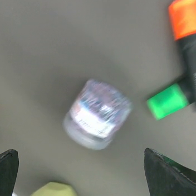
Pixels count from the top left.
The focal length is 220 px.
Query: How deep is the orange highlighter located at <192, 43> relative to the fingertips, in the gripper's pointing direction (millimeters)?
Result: 105 millimeters.
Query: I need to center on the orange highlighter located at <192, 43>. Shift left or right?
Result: Right.
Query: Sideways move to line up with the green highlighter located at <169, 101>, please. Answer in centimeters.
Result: Right by 9 centimeters.
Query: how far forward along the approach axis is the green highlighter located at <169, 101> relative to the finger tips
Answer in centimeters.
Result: 9 centimeters.
